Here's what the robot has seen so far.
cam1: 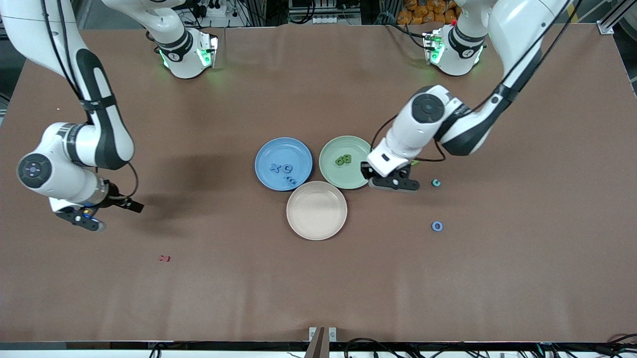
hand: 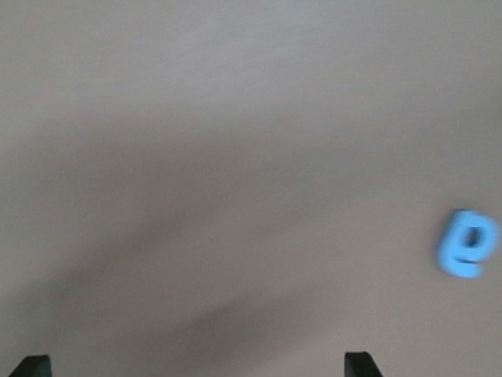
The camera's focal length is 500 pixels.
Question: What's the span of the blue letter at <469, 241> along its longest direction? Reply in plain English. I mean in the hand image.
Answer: I'd put the blue letter at <469, 241> at 35 mm.

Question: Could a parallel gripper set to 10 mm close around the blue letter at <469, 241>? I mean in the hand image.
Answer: No.

